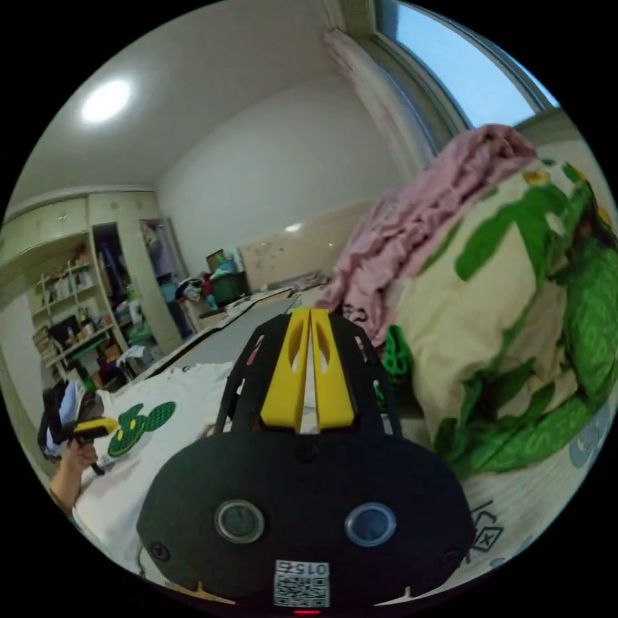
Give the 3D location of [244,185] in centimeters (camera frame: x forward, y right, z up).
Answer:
(286.4, -118.8, 246.3)

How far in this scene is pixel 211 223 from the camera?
327.4 centimetres

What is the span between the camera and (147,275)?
3.121 metres

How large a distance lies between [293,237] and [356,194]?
4.203 ft

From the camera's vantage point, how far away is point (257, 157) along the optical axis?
2606mm

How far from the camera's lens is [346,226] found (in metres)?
2.684

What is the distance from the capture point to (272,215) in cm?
297.3

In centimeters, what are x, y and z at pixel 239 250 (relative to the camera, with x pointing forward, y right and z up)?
(322.0, -128.1, 121.7)

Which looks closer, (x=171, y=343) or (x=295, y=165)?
(x=295, y=165)

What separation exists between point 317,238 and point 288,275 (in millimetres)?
793

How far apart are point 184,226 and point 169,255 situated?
81.3 centimetres

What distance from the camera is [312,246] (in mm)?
2881

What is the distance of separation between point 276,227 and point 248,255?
0.740 meters

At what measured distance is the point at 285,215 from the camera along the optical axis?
293.2 centimetres

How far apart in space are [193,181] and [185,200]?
47.1 centimetres

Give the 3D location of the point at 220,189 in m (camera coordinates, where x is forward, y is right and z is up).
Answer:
(2.969, -1.756, 2.551)

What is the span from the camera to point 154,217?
328.7cm

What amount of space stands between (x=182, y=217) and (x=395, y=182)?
4.506 m

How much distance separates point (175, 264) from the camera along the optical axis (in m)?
3.699

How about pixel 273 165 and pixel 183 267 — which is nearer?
pixel 273 165
